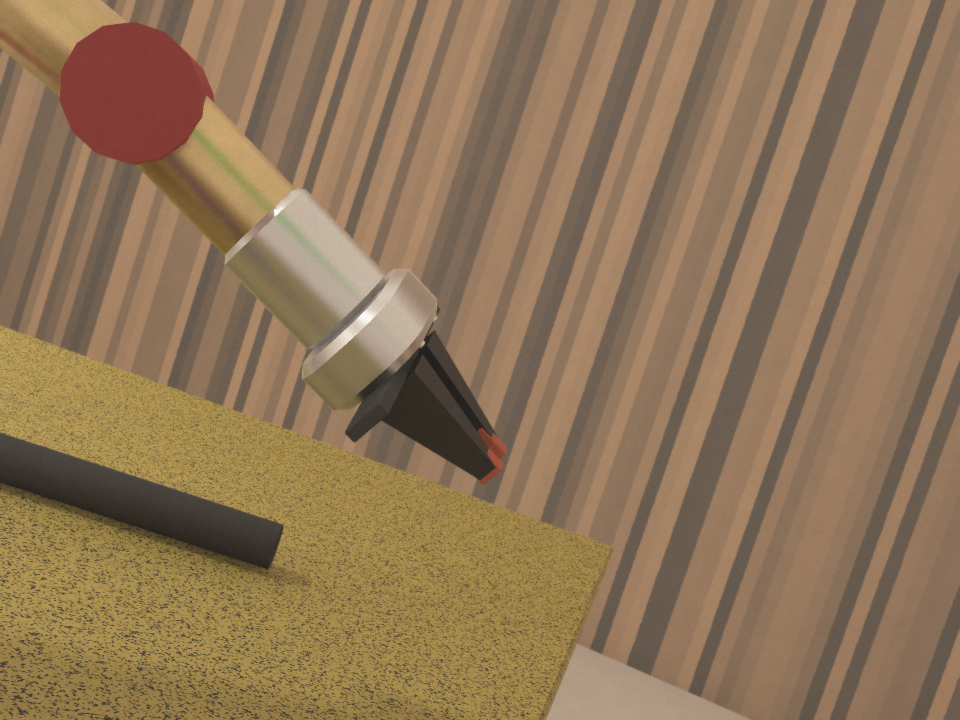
Of point (446, 143) and point (247, 692), the lower depth value goes to point (247, 692).
The camera depth at point (167, 477) is 82 cm.
Along the camera's viewing axis, point (74, 335) is 365 cm out.
